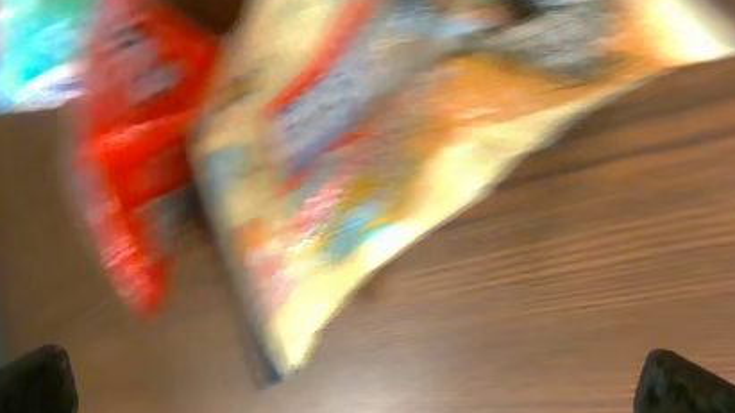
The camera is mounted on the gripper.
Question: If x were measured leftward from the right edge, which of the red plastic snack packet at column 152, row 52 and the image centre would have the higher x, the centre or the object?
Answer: The object

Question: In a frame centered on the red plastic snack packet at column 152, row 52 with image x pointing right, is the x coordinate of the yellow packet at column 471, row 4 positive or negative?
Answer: Positive

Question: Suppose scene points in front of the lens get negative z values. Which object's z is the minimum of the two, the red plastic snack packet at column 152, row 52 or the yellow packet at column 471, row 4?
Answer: The red plastic snack packet

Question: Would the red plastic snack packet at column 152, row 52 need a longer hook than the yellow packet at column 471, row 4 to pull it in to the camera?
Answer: Yes

